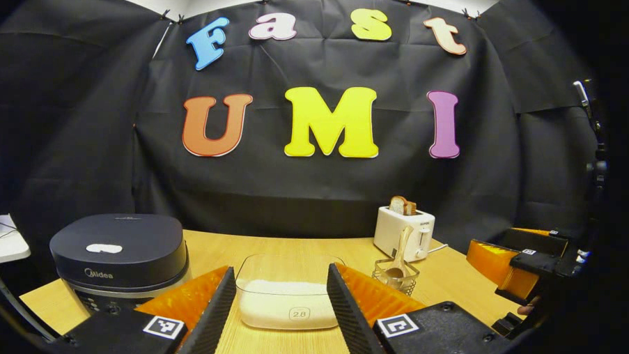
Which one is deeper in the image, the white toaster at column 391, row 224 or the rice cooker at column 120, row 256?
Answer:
the white toaster
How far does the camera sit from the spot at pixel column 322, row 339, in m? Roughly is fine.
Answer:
approx. 0.26 meters
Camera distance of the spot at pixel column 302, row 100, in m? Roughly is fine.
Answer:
approx. 0.75 meters
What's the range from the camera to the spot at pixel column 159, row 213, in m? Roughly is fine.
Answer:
approx. 0.78 meters
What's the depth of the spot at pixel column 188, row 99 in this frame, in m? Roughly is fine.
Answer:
approx. 0.80 meters
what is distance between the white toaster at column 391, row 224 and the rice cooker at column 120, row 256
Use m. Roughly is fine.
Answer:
approx. 0.65 meters
